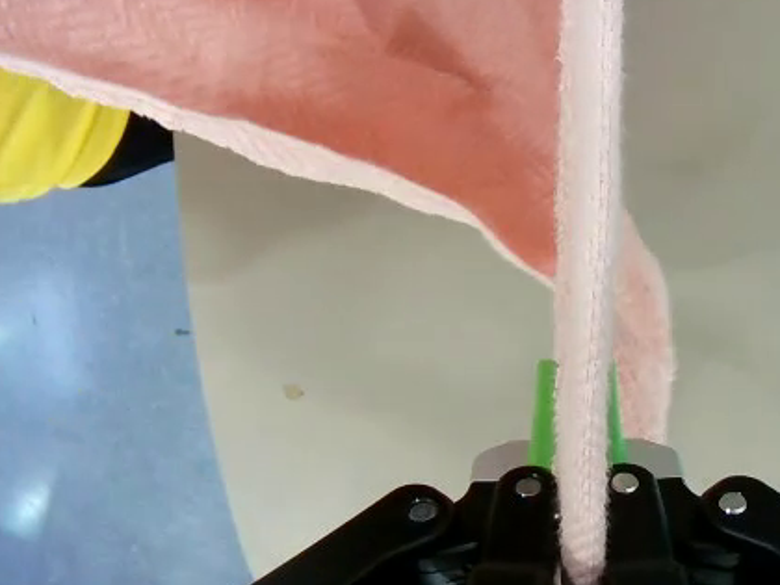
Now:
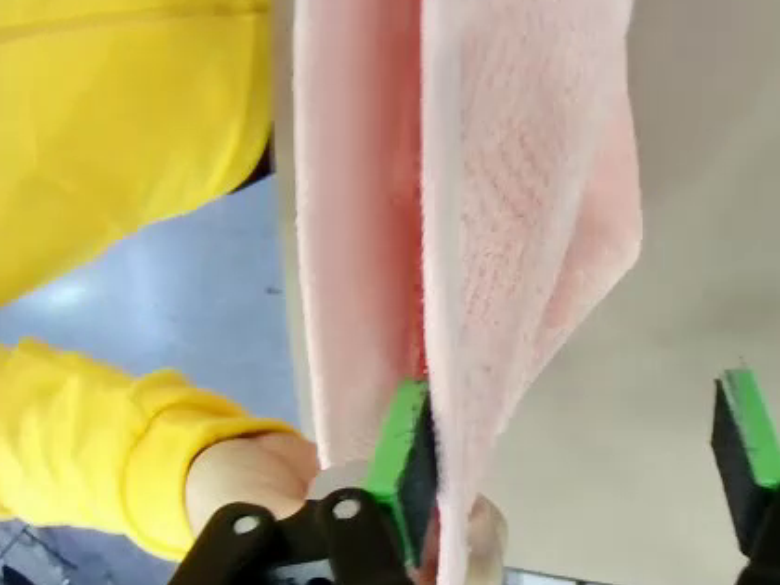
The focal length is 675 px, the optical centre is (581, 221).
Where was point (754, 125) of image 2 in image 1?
[693, 144]
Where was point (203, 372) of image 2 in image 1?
[118, 417]
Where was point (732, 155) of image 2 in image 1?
[670, 177]
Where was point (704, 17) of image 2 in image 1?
[637, 31]
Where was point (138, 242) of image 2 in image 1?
[44, 283]
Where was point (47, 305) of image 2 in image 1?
out of view
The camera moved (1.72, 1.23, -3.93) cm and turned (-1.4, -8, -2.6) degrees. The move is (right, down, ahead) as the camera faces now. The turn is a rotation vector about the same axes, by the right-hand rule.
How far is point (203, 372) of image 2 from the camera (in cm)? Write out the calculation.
Same point in image 1: (118, 417)
Lens distortion: too large to triangulate
Depth by eye ≈ 182.3 cm
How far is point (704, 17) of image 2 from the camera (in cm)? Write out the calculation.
Same point in image 1: (637, 31)
Lens distortion: too large to triangulate
Depth by eye ≈ 50.1 cm
